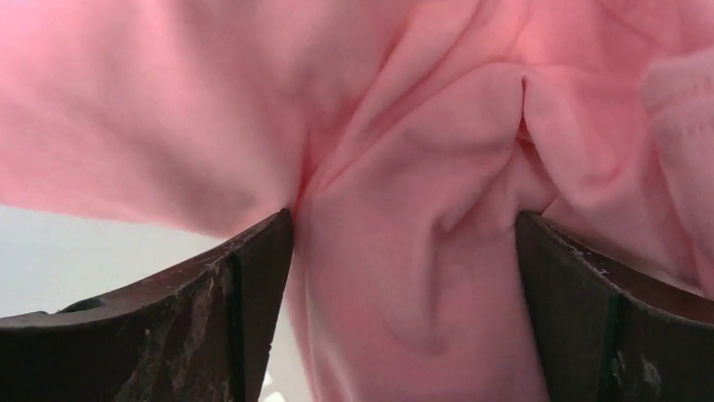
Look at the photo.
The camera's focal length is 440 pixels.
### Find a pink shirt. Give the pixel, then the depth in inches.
(411, 99), 5.6 inches

